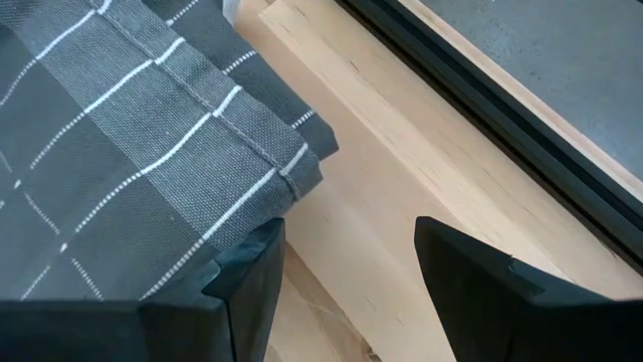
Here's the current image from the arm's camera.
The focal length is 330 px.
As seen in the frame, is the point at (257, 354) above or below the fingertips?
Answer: below
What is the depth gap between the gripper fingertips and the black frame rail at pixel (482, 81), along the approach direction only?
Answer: ~11.4 cm
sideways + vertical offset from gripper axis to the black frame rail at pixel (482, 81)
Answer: 9.1 cm to the right / 4.3 cm up
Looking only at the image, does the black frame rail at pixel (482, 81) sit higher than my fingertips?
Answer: yes
